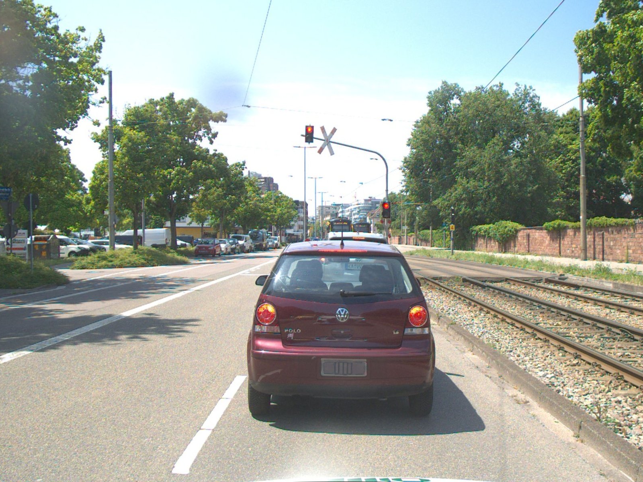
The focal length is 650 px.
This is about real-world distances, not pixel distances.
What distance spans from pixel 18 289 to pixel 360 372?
18759mm

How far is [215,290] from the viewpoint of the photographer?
732 inches

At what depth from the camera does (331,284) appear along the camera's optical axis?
6382 millimetres

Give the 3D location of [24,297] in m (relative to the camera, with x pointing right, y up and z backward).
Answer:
(-8.11, -1.48, -18.04)

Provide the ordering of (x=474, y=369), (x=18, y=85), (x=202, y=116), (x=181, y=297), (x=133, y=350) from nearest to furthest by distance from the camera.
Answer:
(x=474, y=369) < (x=133, y=350) < (x=181, y=297) < (x=18, y=85) < (x=202, y=116)

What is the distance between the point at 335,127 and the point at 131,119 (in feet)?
56.4

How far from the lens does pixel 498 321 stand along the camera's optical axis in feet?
40.0

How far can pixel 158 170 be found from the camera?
157 feet

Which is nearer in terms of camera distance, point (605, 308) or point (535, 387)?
point (535, 387)

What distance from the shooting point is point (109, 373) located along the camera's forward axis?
7.31 m

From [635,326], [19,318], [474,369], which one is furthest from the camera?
[19,318]

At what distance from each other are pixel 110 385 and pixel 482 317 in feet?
27.1

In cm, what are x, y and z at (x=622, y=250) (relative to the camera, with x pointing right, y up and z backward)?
(1538, -47, -3264)

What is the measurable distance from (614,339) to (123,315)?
871 cm

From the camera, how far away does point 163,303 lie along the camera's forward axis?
14.7 m

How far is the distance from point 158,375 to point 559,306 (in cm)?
977

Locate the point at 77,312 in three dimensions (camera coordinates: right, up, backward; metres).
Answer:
(-4.92, -1.38, -13.31)

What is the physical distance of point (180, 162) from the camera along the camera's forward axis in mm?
51297

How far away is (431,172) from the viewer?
248 feet

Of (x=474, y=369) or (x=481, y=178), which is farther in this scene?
(x=481, y=178)

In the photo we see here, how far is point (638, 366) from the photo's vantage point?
319 inches

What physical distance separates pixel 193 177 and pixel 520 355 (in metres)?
41.6

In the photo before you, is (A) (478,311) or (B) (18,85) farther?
(B) (18,85)
